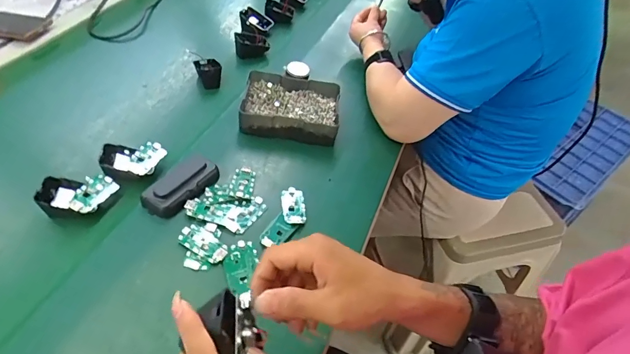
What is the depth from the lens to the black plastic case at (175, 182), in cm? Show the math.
Opposite edges: (148, 211), (211, 162)
Real size across the view ≈ 11.0 cm
Size in pixels = √((211 − 148)² + (211 − 162)²) = 80 px
Focal length ≈ 400 px
Depth = focal length × real size / size in pixels = 400 × 11.0 / 80 = 55.0 cm
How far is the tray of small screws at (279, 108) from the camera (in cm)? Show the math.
Opposite edges: (239, 105), (339, 120)
Real size across the view ≈ 16.9 cm
Size in pixels = √((339 − 239)² + (120 − 105)²) = 101 px
Depth = focal length × real size / size in pixels = 400 × 16.9 / 101 = 66.9 cm
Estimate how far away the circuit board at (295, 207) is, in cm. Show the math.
Opposite edges: (291, 186), (295, 224)
Real size across the view ≈ 5.3 cm
Size in pixels = √((295 − 291)² + (224 − 186)²) = 38 px
Depth = focal length × real size / size in pixels = 400 × 5.3 / 38 = 55.8 cm
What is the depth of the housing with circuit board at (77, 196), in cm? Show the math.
Opposite edges: (33, 197), (120, 194)
Real size across the view ≈ 11.3 cm
Size in pixels = √((120 − 33)² + (197 − 194)²) = 87 px
Depth = focal length × real size / size in pixels = 400 × 11.3 / 87 = 52.0 cm
